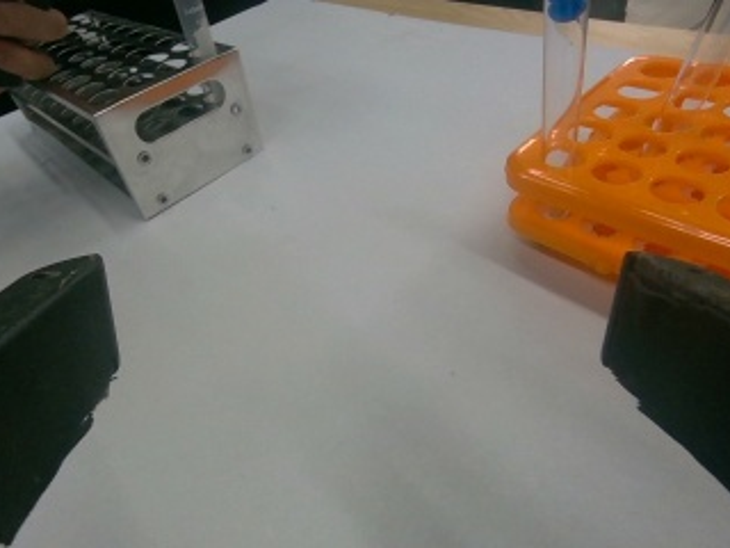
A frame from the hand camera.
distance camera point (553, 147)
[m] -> 0.217
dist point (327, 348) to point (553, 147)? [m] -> 0.130
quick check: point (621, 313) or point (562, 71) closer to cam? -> point (621, 313)
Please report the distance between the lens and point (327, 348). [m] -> 0.222
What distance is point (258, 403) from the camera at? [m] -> 0.206
